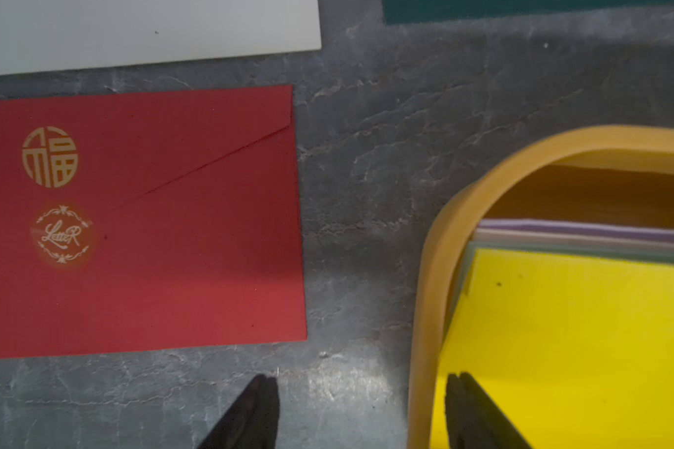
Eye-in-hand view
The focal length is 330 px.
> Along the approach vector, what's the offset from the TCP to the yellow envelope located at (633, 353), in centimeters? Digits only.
1.2
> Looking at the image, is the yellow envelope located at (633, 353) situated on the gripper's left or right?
right
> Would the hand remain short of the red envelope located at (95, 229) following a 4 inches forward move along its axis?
No.
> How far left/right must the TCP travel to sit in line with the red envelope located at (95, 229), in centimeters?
left by 12.0
